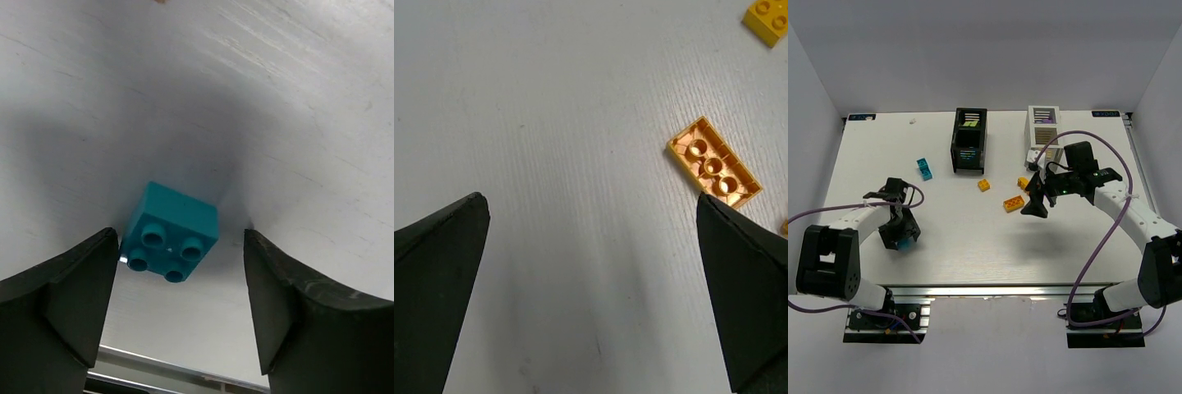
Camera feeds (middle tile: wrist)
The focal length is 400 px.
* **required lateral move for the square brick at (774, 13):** Right
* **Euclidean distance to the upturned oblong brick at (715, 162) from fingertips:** 151 mm
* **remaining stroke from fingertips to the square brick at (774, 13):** 181 mm
